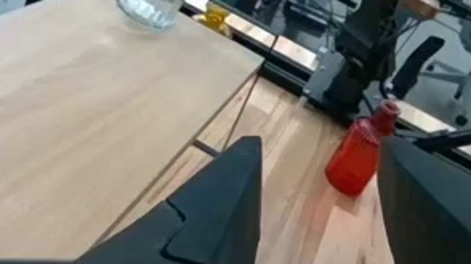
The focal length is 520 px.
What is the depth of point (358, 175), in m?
0.664
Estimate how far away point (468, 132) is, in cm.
78.5
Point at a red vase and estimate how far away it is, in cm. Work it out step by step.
Pixel: (350, 170)
Edge pixels: (338, 188), (392, 103)
Apparent size = sqrt((392 - 338)**2 + (188 - 103)**2) = 101 px
Physical size ~ 13.0 cm
Depth = focal length * physical size / apparent size = 520 * 13.0 / 101 = 66.9 cm
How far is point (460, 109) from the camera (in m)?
3.223
